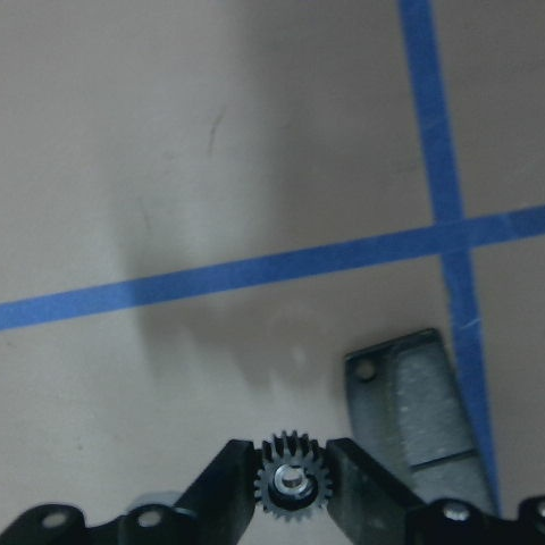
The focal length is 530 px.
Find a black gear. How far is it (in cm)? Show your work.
Pixel: (293, 453)
Edges: (255, 487), (325, 464)
Size in the image = sqrt((325 - 255)^2 + (487 - 464)^2) = 74 px
Physical size ≈ 1.9 cm
Depth = focal length * physical size / size in the image = 530 * 1.9 / 74 = 13.6 cm
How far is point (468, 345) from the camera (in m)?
0.186
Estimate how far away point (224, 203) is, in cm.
17.9
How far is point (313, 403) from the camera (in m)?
0.193
